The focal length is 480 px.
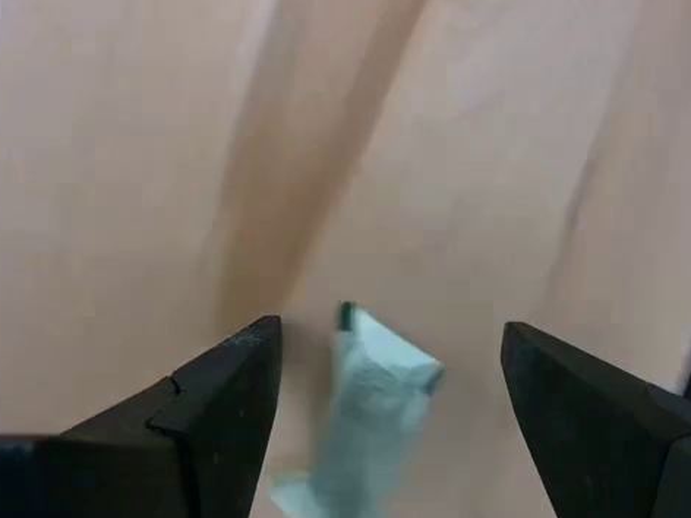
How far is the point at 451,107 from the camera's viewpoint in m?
0.117

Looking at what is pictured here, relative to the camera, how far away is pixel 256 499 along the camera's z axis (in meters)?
0.118

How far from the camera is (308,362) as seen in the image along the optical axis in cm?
11.8

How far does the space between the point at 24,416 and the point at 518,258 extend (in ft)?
0.409

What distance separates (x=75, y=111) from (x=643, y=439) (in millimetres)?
119

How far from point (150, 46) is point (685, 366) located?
16.7cm

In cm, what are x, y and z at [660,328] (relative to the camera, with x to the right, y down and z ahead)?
(9.2, 2.0, 13.5)

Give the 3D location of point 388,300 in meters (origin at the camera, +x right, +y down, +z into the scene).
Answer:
(0.011, 0.011, 0.120)

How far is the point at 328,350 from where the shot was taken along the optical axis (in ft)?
0.388

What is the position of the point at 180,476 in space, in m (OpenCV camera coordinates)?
(-0.021, 0.028, 0.060)

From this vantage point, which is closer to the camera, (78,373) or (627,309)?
(78,373)

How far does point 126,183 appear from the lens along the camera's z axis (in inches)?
4.14

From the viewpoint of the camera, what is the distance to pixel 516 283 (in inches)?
4.94

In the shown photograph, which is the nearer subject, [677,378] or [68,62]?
[68,62]

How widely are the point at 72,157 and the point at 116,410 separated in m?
0.062

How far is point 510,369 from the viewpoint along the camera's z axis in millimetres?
103

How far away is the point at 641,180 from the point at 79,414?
15.6cm

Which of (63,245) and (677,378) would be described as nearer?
(63,245)

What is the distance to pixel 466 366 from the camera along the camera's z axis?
0.413ft

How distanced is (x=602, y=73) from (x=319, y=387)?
0.110 meters

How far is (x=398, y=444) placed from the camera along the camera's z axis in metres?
0.124
